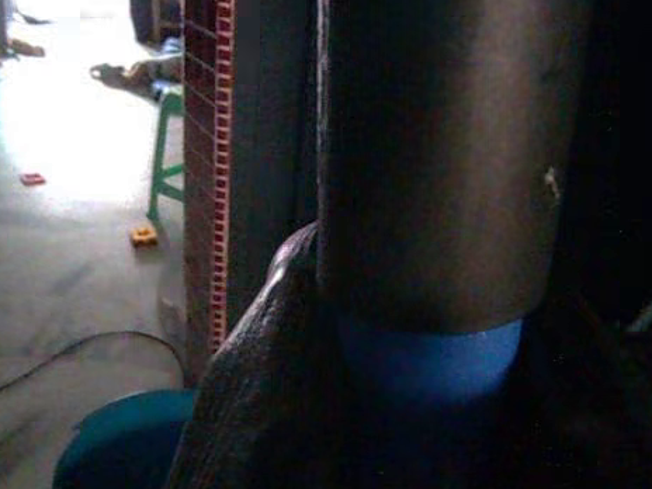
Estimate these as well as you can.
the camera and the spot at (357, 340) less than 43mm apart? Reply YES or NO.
NO
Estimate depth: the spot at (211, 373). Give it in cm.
around 6.6cm
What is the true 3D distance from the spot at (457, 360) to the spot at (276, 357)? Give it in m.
around 0.019m
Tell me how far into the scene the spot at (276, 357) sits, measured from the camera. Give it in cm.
around 6.2cm
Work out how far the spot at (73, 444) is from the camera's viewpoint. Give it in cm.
around 77.2cm
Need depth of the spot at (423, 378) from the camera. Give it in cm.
around 6.3cm
